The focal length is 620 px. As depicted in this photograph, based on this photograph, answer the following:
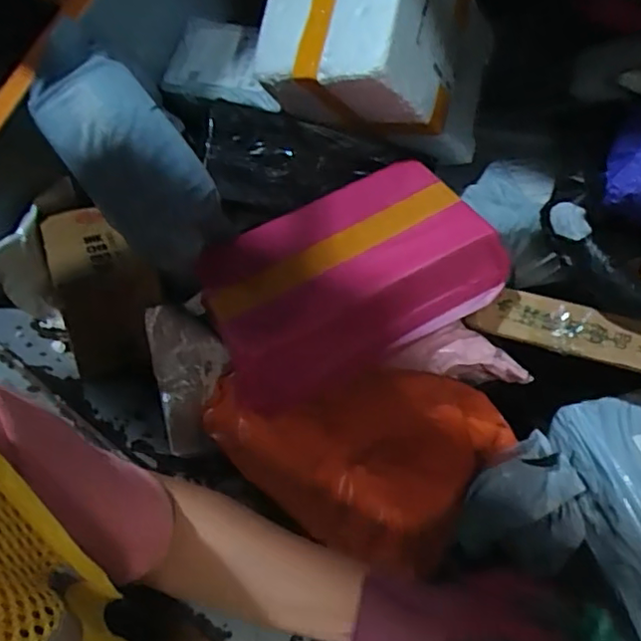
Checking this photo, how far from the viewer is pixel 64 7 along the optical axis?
653 millimetres

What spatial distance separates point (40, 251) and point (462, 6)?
0.567 metres

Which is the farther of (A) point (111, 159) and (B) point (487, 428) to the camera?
(B) point (487, 428)

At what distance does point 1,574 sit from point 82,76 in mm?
542

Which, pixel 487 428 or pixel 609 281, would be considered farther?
pixel 487 428

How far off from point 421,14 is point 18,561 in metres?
0.608

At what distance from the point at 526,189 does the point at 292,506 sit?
486 mm

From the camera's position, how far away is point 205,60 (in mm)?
825

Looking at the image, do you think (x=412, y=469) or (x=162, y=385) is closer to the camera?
(x=412, y=469)

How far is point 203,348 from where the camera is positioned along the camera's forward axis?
2.353 feet

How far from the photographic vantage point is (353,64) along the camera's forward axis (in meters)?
0.620

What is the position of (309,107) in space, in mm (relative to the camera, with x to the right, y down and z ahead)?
(-14, -252, 738)

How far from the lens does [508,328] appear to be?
2.183ft

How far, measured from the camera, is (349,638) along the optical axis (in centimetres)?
43.9

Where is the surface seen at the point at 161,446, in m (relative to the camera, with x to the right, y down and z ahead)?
(-0.173, 0.137, 0.678)

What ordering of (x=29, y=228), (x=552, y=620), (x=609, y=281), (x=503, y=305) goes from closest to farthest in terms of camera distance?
(x=552, y=620) < (x=609, y=281) < (x=503, y=305) < (x=29, y=228)

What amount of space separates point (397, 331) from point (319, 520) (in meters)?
0.202

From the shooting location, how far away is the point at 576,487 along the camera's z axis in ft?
2.127

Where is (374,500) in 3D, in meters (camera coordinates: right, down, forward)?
(0.051, 0.168, 0.583)

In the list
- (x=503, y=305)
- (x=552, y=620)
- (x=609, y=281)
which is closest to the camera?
(x=552, y=620)

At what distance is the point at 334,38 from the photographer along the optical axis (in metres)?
0.645

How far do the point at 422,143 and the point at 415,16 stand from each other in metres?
0.161

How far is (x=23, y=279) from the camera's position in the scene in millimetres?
783
